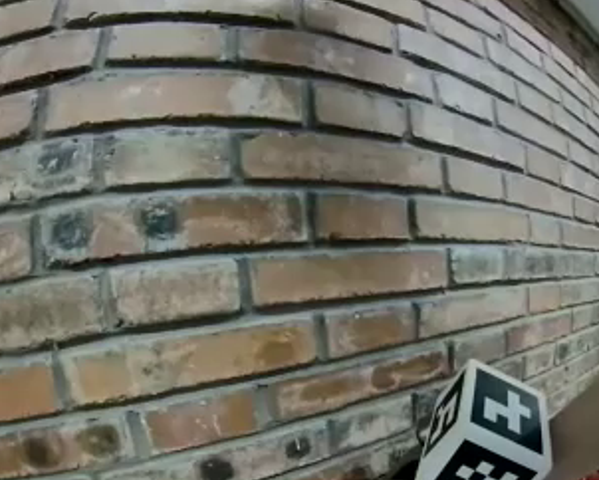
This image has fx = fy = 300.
Could you estimate how far the spot at pixel (x=227, y=149) is from the camera?
A) 0.543 metres B) 0.285 metres C) 1.031 metres
B) 0.285 metres
Which is closest to the camera between the spot at pixel (x=266, y=118) and the spot at pixel (x=530, y=141)?
A) the spot at pixel (x=530, y=141) B) the spot at pixel (x=266, y=118)
B) the spot at pixel (x=266, y=118)
So how far away from us is the spot at pixel (x=572, y=348) in this picture?
A) 0.205 metres B) 0.445 metres
B) 0.445 metres
Compared to the spot at pixel (x=223, y=441), how much farther from the lens is the spot at pixel (x=530, y=225)?
A) 0.167 metres B) 0.093 metres
A) 0.167 metres
Please tell me the depth of the spot at pixel (x=425, y=127) as seen from the camera.
A) 0.358 metres B) 0.197 metres C) 1.177 metres D) 0.649 metres
A) 0.358 metres
How far is the spot at pixel (x=425, y=127) from the spot at pixel (x=266, y=118)?
A) 0.323 metres B) 0.190 metres
B) 0.190 metres
